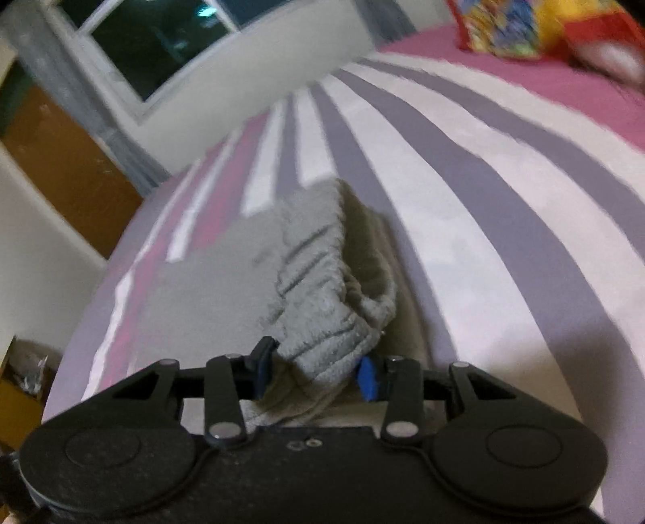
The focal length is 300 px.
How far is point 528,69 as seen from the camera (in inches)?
12.60

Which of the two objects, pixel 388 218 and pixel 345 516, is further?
pixel 388 218

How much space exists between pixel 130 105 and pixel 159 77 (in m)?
0.279

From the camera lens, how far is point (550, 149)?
21.2cm

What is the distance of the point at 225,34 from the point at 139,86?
2.257 ft

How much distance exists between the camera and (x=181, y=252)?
0.537 meters

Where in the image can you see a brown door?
(61, 169)

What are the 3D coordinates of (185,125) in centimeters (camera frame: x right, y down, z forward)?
(-84.9, -99.4, 168.3)

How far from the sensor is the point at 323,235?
0.186m

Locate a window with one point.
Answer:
[161, 36]

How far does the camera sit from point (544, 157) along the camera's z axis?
21.2 centimetres

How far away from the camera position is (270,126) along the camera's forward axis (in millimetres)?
818

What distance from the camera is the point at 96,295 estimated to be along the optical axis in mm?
771

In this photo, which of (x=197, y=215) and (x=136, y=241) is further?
(x=136, y=241)

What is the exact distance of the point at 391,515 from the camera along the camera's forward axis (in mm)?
34

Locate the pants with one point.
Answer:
(322, 294)

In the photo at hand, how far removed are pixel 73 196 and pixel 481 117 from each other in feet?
9.010

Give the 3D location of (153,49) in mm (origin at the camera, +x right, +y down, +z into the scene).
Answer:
(-1060, -1495, 1347)

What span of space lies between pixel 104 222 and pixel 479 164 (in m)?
2.677

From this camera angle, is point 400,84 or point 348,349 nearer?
point 348,349
